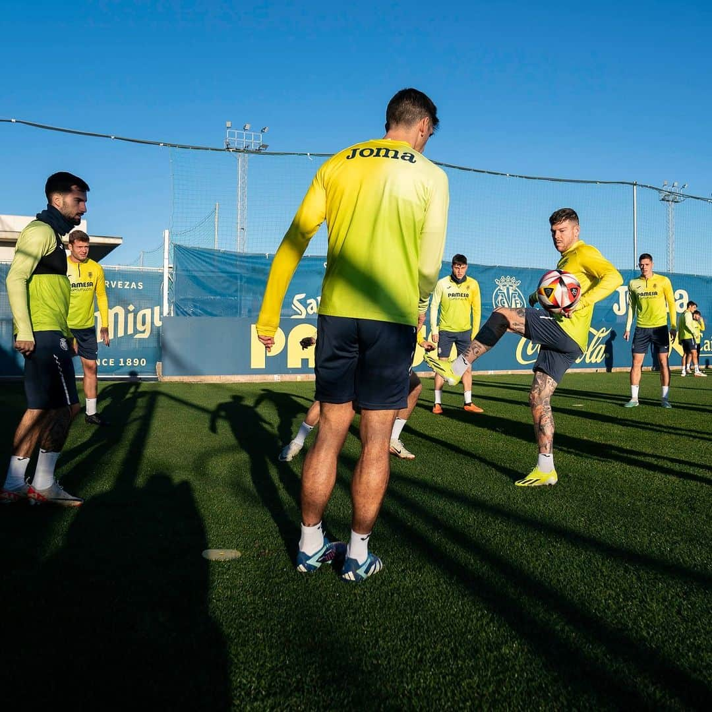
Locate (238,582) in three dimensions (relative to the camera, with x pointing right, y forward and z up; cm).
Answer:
(-49, 270, -95)

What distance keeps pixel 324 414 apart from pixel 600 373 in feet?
56.7

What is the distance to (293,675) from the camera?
197cm

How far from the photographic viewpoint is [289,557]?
120 inches

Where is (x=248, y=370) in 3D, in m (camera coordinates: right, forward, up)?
(-2.46, 14.72, -0.32)

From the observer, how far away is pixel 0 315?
13969 mm

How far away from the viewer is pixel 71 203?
4090 millimetres

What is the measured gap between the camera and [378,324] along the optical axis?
270 centimetres

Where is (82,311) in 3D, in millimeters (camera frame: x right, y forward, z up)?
(-3434, 8109, 559)

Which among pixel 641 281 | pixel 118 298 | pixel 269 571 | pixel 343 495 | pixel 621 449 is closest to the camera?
pixel 269 571

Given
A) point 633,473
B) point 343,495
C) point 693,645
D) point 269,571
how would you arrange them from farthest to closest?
point 633,473
point 343,495
point 269,571
point 693,645

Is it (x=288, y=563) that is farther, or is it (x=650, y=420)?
(x=650, y=420)

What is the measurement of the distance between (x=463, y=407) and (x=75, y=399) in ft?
21.5

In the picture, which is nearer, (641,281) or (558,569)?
(558,569)

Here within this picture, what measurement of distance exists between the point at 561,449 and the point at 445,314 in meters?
4.51

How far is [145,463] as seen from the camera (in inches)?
207

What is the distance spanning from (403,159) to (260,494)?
2468 mm

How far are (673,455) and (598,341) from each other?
1375cm

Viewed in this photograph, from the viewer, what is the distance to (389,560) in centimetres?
298

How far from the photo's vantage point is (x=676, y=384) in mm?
14906

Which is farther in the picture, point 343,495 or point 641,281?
point 641,281

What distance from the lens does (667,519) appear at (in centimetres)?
370

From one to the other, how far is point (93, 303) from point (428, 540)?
6.40 m
